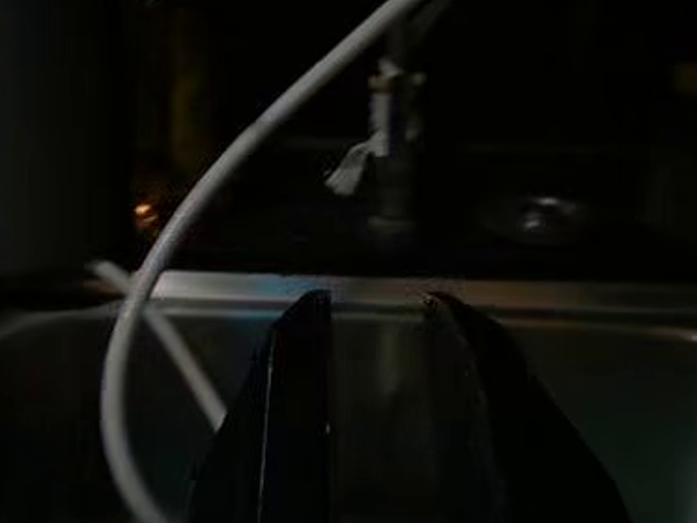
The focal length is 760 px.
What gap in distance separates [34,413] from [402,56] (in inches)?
12.63

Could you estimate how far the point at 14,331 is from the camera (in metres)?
0.452

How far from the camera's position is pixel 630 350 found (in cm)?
45.9

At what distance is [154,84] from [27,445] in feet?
0.774

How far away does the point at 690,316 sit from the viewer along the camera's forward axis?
0.463 m

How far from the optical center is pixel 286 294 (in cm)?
47.4

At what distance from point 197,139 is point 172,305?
0.111 meters

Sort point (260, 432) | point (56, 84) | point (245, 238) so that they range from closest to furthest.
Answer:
1. point (260, 432)
2. point (56, 84)
3. point (245, 238)

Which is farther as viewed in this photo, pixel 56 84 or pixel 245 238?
pixel 245 238

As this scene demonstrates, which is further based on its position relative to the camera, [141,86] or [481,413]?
[141,86]

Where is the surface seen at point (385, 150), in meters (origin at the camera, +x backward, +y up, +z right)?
(-0.466, 0.070, 0.023)

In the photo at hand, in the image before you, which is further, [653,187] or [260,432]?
[653,187]

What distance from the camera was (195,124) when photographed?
48.7 centimetres

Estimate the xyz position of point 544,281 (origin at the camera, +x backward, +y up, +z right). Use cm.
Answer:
(-48.3, -1.2, 12.4)

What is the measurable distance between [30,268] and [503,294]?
0.964 ft

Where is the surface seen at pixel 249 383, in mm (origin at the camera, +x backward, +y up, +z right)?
(-87, -14, -11)

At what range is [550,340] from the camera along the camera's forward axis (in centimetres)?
46.2

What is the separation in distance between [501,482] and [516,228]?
1.497ft

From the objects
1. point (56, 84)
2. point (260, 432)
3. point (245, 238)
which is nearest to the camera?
point (260, 432)

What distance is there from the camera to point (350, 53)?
0.374 m

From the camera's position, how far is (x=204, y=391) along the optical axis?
475mm

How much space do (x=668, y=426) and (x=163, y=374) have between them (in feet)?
1.027

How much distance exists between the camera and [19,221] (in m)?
0.442
